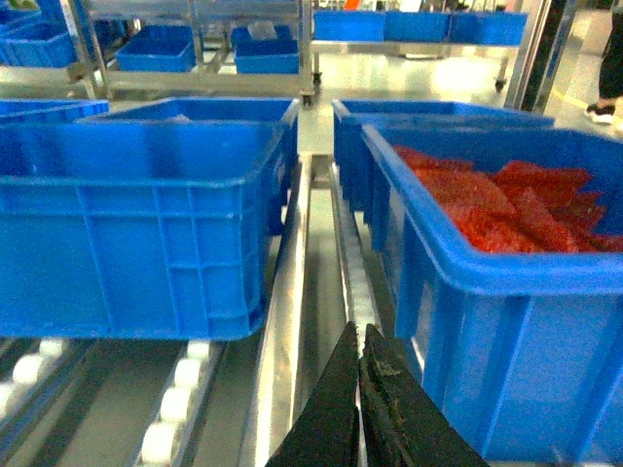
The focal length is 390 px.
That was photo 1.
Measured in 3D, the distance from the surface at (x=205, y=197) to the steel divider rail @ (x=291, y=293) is 168 mm.
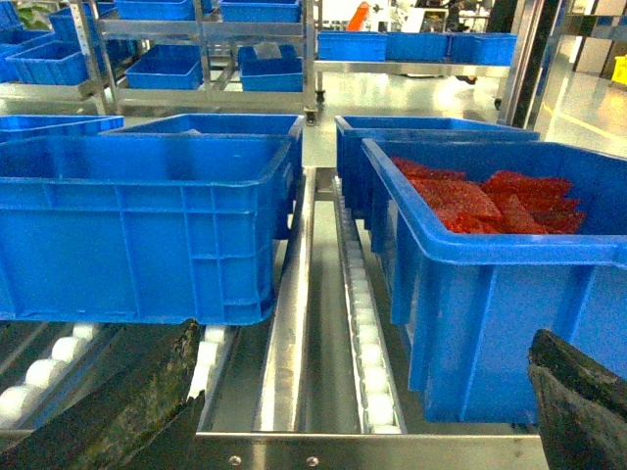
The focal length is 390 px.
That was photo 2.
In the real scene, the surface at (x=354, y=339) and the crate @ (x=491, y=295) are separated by 209 mm, point to point.
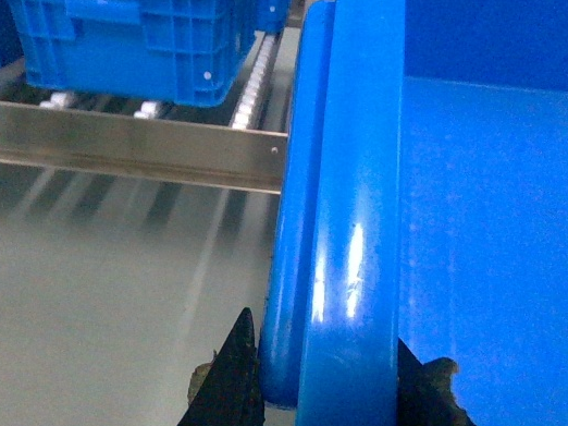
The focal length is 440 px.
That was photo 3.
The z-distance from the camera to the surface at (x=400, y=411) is 67 mm.
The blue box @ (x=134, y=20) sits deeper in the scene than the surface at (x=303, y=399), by 524 mm.
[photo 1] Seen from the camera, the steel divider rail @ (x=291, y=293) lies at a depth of 441 mm.
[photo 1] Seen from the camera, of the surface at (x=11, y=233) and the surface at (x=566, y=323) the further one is the surface at (x=11, y=233).
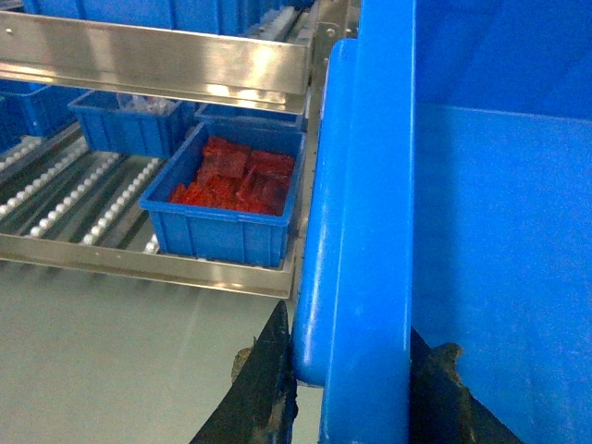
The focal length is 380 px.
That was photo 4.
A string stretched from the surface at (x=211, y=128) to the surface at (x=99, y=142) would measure 402 mm.
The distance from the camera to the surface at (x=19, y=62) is 586 mm.
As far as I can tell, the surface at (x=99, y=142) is 1230 mm from the camera.
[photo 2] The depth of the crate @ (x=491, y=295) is 260 mm.
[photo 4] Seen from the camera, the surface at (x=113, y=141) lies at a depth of 1222 mm.
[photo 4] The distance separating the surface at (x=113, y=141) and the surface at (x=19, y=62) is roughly 661 mm.
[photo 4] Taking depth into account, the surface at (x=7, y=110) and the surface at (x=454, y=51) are 1417 mm apart.
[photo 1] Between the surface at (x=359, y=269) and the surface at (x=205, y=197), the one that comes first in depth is the surface at (x=205, y=197).
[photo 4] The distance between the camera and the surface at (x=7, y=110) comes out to 1172 mm.
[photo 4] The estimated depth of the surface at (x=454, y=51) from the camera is 240 mm.
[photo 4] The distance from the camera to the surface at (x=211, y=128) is 1147 mm.
